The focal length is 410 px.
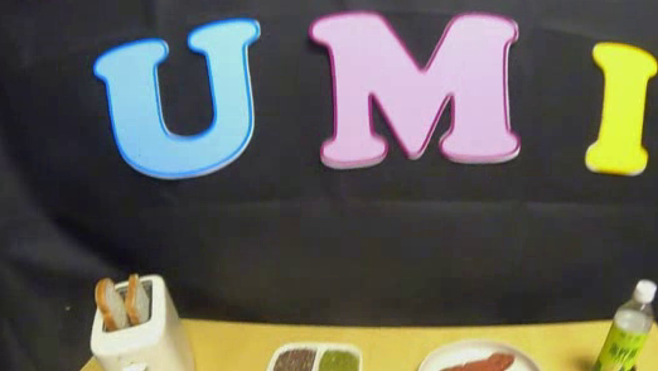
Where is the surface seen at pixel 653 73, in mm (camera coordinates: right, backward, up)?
(635, -618, 305)

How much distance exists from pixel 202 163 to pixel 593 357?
0.809 metres

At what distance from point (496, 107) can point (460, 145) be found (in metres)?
0.102

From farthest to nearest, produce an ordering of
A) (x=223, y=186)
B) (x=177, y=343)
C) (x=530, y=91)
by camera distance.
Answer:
(x=223, y=186) > (x=530, y=91) > (x=177, y=343)

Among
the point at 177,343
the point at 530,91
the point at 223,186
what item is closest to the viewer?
the point at 177,343

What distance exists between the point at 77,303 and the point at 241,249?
53.6 cm

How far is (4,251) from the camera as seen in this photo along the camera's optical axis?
804mm

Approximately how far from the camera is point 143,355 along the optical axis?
478 millimetres

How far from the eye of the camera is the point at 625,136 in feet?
2.185

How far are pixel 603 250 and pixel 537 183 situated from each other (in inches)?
9.71

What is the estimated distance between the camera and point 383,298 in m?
0.796

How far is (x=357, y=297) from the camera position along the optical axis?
800 millimetres

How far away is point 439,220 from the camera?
29.26 inches

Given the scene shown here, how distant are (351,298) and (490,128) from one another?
0.466 m

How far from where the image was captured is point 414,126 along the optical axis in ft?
2.286

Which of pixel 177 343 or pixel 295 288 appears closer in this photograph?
pixel 177 343

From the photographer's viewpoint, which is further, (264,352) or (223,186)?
(223,186)

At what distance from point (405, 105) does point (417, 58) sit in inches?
3.80

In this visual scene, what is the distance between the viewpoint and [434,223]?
0.747 m

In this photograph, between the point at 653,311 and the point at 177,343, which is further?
the point at 653,311

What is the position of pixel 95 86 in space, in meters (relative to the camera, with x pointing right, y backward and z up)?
(-0.462, -0.716, 0.250)

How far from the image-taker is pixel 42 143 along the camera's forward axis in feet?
2.506

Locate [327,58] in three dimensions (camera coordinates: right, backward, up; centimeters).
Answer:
(-0.5, -67.5, 24.9)
